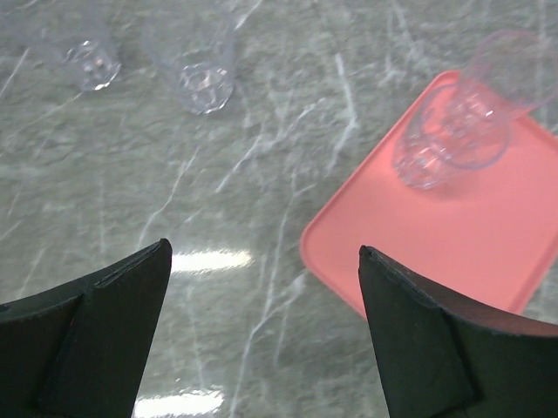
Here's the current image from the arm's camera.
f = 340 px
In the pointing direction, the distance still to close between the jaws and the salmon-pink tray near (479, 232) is 0.139 m.
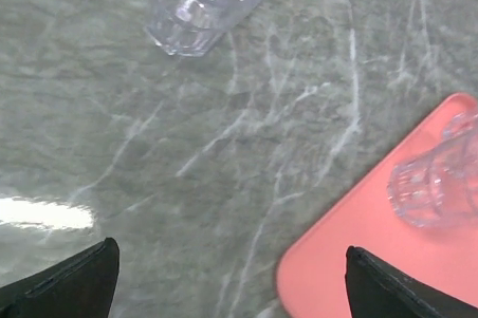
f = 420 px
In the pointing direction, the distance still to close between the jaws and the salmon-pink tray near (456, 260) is 0.139 m.
